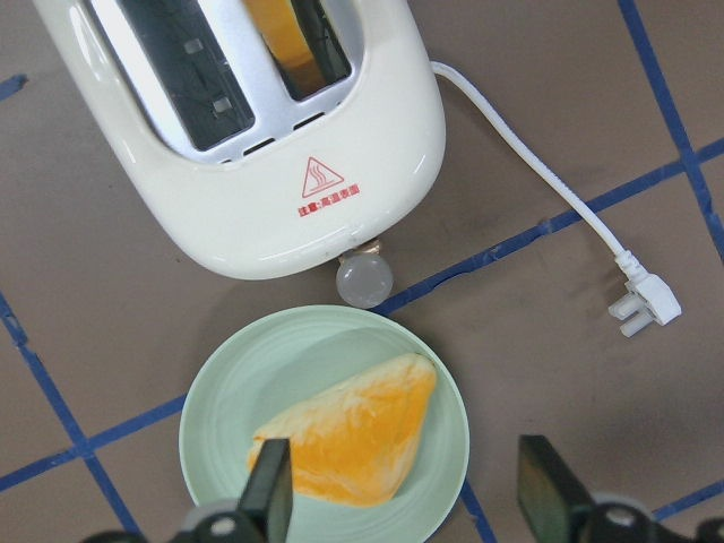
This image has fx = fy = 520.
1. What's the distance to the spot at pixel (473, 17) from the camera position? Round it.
13 inches.
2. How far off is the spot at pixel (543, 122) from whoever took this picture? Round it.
14 inches.
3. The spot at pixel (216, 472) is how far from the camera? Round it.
15 inches.
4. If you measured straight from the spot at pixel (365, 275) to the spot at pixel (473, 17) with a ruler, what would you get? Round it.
9 inches.
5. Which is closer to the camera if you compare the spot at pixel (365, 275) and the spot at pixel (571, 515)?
The spot at pixel (571, 515).
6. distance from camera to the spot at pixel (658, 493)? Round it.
15 inches.
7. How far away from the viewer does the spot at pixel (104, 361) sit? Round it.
15 inches.
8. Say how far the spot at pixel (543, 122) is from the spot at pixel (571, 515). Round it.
11 inches.
